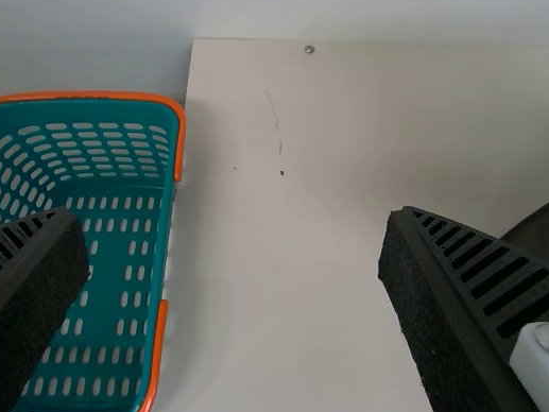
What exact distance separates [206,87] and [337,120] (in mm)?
182

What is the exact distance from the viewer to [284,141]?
523 mm

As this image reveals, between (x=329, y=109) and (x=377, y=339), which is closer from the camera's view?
(x=377, y=339)

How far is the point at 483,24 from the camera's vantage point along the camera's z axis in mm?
576

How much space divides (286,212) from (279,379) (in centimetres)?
17.6

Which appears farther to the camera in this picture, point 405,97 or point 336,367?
point 405,97

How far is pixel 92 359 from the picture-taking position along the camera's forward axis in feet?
1.69

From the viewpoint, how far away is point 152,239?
2.017ft

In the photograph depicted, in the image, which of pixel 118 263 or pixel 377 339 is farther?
pixel 118 263

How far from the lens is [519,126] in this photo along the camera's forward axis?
0.54 m

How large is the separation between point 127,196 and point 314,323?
367 mm

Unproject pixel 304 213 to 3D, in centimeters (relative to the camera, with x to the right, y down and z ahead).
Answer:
(3.4, 0.9, 48.3)

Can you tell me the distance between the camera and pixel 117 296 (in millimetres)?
577

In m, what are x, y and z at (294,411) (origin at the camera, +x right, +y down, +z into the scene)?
(0.019, 0.192, 0.399)

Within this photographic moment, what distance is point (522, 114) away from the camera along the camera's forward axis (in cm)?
55.3

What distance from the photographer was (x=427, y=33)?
589 millimetres

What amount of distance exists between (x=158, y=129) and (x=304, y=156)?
0.620ft
